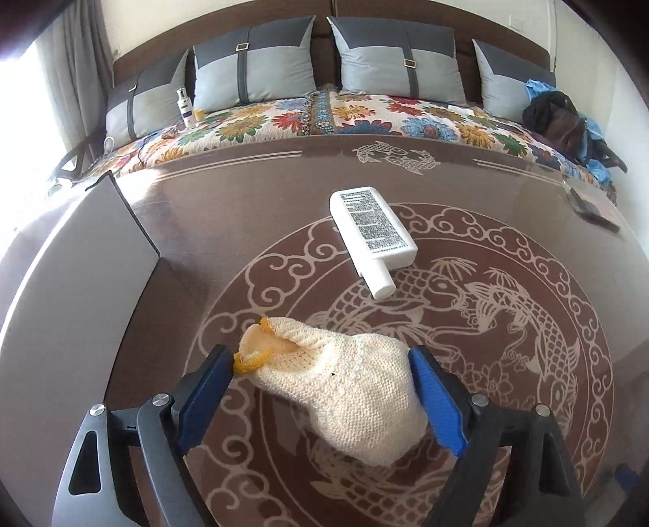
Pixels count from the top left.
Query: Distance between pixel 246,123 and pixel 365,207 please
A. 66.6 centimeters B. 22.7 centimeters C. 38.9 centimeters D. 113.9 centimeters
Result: A
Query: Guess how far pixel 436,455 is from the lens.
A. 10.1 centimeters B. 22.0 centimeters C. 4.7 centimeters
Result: A
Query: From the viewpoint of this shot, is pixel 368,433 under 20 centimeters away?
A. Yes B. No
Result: A
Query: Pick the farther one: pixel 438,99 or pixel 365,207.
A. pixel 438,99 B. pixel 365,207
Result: A
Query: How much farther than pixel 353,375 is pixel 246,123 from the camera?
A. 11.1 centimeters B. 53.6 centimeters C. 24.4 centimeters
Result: B
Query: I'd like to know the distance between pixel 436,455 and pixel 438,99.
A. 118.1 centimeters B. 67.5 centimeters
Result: A
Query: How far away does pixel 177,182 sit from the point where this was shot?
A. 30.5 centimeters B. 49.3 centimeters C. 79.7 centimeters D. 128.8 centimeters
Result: A
